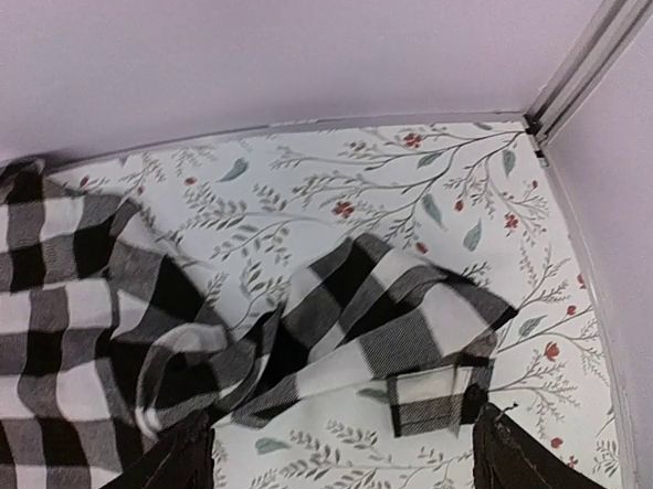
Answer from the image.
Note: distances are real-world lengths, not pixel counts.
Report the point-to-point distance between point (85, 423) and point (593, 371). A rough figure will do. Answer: Roughly 395 mm in a straight line.
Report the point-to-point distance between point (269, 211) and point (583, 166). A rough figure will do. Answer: Roughly 314 mm in a straight line.
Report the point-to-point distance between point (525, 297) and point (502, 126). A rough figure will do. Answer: Roughly 169 mm in a straight line.
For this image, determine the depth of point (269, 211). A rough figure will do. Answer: Roughly 279 mm from the viewpoint.
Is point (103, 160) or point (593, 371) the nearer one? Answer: Point (593, 371) is closer to the camera.
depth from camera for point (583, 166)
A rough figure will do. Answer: Around 318 mm.
